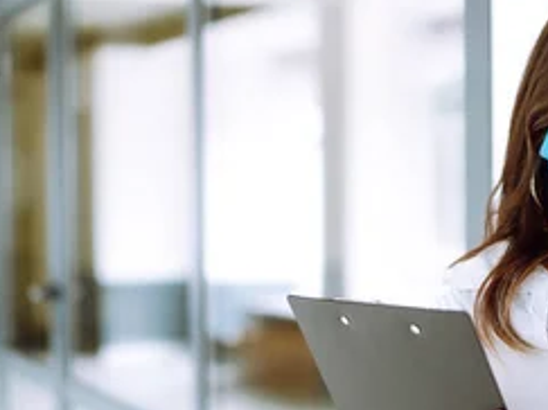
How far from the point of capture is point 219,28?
3.54 metres

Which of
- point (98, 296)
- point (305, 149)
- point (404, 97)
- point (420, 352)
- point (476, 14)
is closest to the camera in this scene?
point (420, 352)

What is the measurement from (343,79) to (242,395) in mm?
983

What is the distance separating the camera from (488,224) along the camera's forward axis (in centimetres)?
164

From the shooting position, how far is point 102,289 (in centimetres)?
461

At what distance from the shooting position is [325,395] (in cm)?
304

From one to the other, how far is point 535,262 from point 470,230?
0.80 metres

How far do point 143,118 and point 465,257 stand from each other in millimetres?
2787

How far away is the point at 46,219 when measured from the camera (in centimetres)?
525

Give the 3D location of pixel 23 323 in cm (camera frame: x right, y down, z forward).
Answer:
(-114, 54, 565)

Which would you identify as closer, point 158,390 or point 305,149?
point 305,149

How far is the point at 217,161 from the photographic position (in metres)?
3.58

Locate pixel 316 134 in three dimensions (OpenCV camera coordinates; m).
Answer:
(0.11, -0.18, 3.13)

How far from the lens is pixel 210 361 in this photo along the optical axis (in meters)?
3.58

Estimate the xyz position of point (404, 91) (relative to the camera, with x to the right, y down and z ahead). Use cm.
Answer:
(28, -24, 268)

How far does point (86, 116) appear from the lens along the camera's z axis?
15.5ft

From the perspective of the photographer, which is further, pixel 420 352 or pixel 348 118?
pixel 348 118

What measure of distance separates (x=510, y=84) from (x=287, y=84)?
1170mm

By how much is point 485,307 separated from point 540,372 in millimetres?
102

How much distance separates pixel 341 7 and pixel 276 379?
101cm

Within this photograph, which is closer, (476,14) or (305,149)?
(476,14)

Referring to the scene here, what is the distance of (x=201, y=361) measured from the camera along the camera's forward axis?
3594 mm

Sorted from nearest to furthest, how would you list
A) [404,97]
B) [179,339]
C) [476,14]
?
[476,14] < [404,97] < [179,339]
